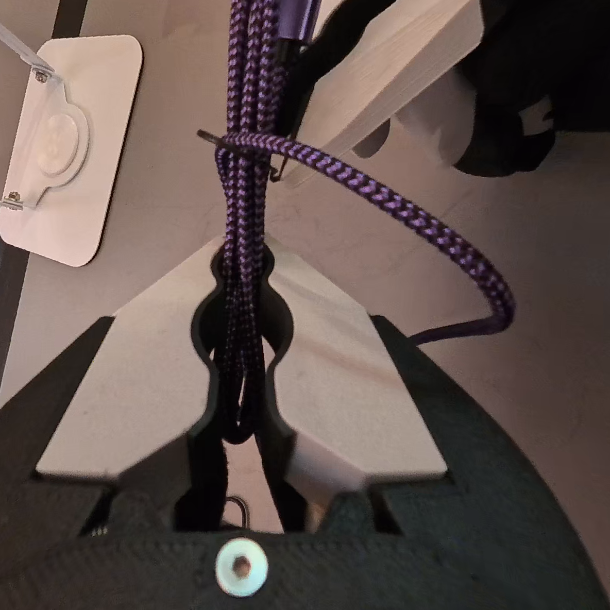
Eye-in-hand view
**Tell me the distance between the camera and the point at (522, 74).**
Depth: 14.6 centimetres.

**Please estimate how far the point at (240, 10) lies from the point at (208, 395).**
About 9.0 centimetres apart.

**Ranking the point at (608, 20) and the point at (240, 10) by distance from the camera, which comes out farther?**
the point at (608, 20)

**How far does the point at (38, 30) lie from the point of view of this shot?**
Approximately 41.0 centimetres.

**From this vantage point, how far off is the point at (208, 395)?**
Approximately 7.5 centimetres.

